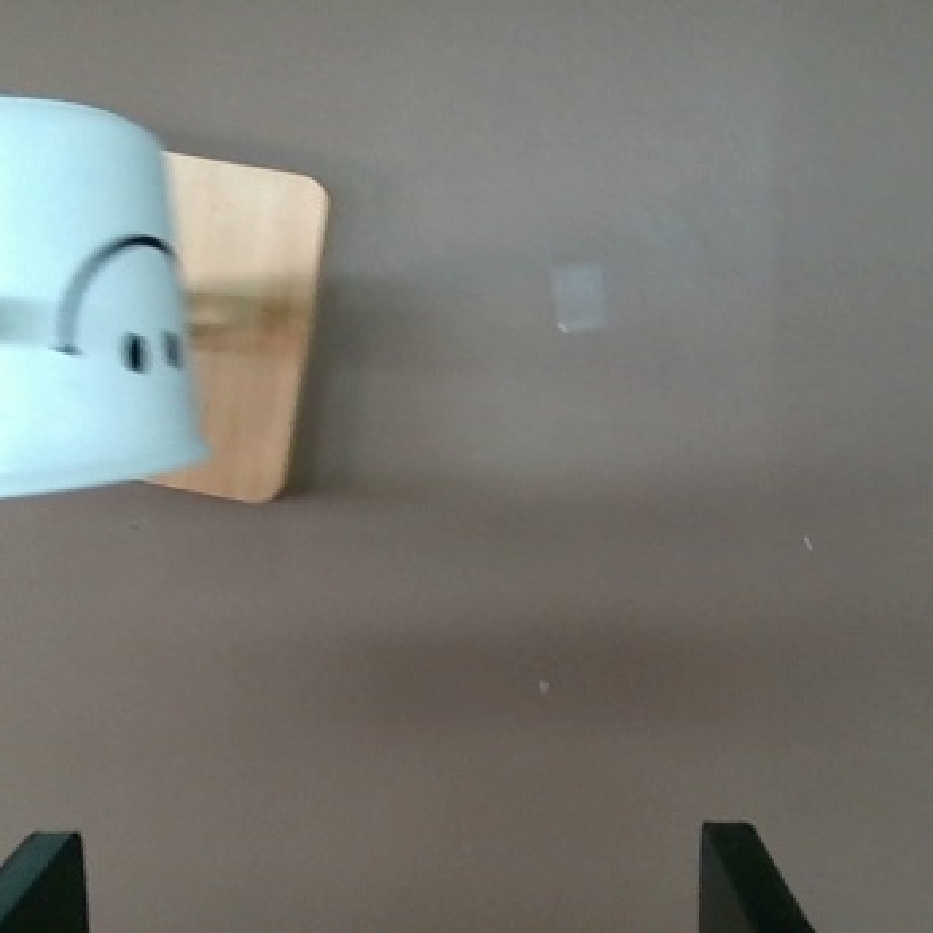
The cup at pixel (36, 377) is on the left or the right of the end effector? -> left
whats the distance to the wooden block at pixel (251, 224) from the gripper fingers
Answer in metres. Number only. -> 0.389
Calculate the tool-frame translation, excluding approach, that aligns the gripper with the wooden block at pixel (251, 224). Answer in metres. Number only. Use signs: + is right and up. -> (-0.093, 0.144)
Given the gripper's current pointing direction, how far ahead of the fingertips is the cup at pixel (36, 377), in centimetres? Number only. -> 7.5
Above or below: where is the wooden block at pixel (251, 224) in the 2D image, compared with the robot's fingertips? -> above
